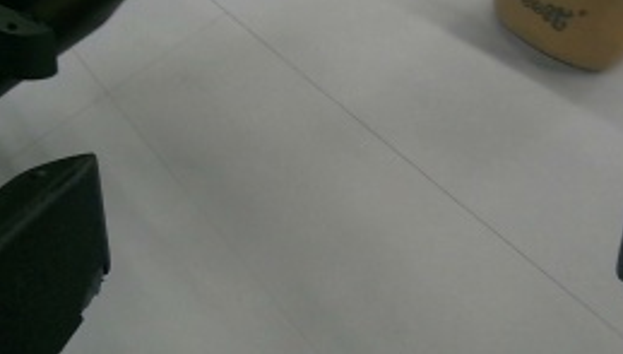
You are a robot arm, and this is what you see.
Comparing the surface at (157,297) with the surface at (489,335), the nearer to the camera is the surface at (489,335).
Comparing the surface at (282,116) and the surface at (576,184), the more distant object is the surface at (282,116).
The surface at (489,335) lies at a distance from the surface at (191,78) of about 21.6 cm.
The camera is separated from the surface at (340,242) by 24.3 cm.
